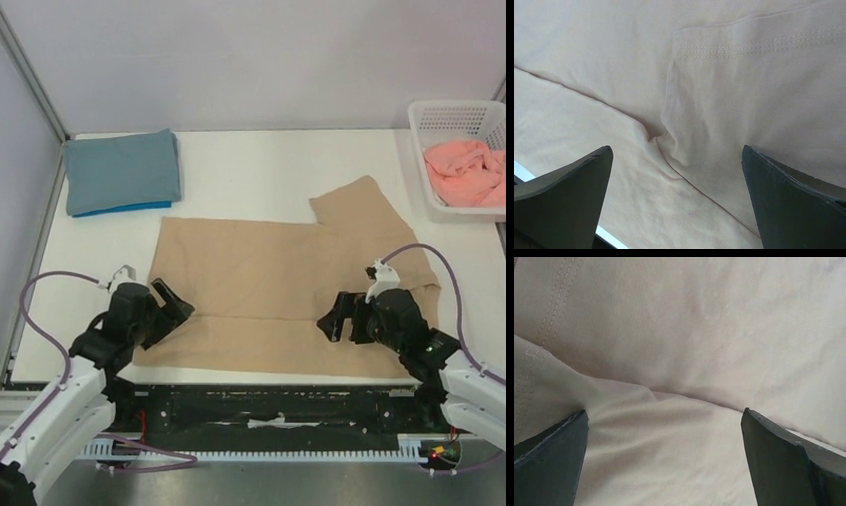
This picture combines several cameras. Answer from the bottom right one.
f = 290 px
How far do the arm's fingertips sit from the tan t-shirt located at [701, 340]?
6.0 cm from the fingertips.
